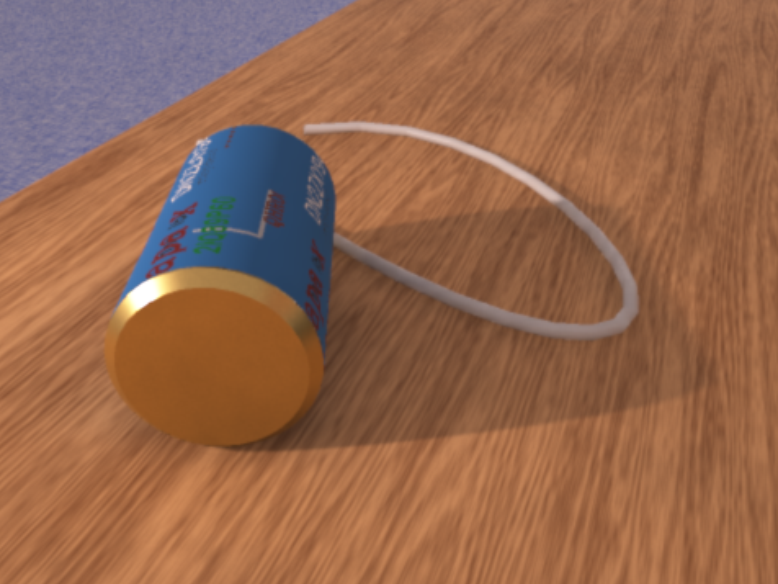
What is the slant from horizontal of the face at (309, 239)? 54 deg
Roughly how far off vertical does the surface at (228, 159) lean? 80 deg
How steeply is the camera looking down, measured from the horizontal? 32 deg
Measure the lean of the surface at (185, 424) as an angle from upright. 0 deg
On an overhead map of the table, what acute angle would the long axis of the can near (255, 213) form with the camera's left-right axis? 89 deg
